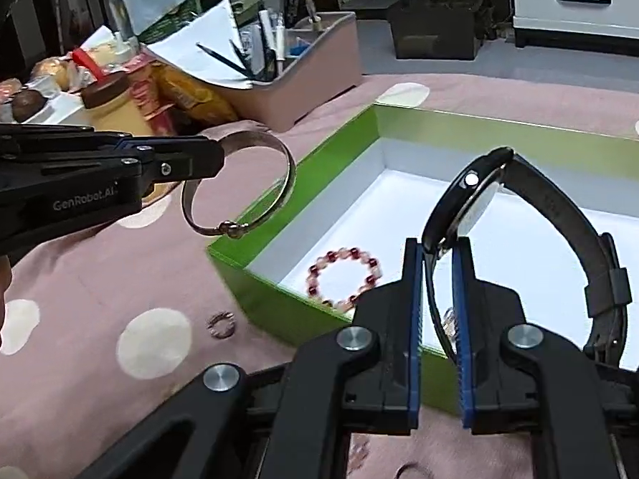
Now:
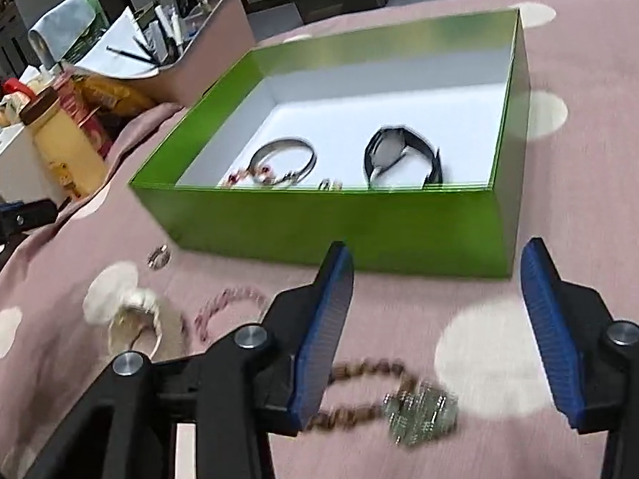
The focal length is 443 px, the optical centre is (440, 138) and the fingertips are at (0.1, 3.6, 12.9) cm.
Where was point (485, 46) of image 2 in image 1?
out of view
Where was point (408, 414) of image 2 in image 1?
out of view
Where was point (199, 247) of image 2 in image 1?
[274, 332]
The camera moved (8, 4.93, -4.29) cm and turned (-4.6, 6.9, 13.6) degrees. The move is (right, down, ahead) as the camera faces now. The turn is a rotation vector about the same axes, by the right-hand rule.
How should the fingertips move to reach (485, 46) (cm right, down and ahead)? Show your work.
Same point in image 1: out of view, so can't triangulate
Depth ≈ 36.9 cm
Right of the camera ≈ 3.9 cm
Down from the camera ≈ -7.8 cm
Offset = (right, down, depth) − fingertips = (3.9, -7.8, 36.9) − (0.1, 3.6, 12.9) = (3.8, -11.4, 24.0) cm
Between the fingers? no
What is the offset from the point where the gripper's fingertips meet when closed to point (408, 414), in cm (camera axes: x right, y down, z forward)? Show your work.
Same point in image 1: out of view, so can't triangulate
Depth ≈ 17.5 cm
Right of the camera ≈ -1.5 cm
Down from the camera ≈ 12.7 cm
Offset = (right, down, depth) − fingertips = (-1.5, 12.7, 17.5) − (0.1, 3.6, 12.9) = (-1.6, 9.1, 4.6) cm
Between the fingers? no
